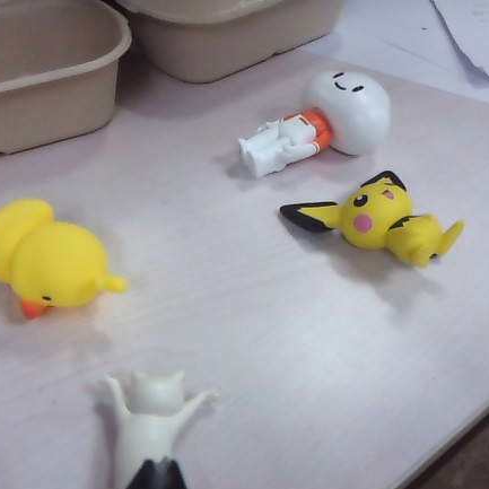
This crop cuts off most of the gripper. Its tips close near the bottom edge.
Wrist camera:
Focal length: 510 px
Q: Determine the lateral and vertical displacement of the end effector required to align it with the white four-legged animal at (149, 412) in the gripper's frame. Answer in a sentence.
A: The gripper should go 1.2 cm to the left and 4.5 cm down.
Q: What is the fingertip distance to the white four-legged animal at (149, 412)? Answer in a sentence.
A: Right now, the white four-legged animal at (149, 412) is 7.7 cm from the gripper tips.
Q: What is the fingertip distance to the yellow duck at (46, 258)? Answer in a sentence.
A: Right now, the yellow duck at (46, 258) is 12.0 cm from the gripper tips.
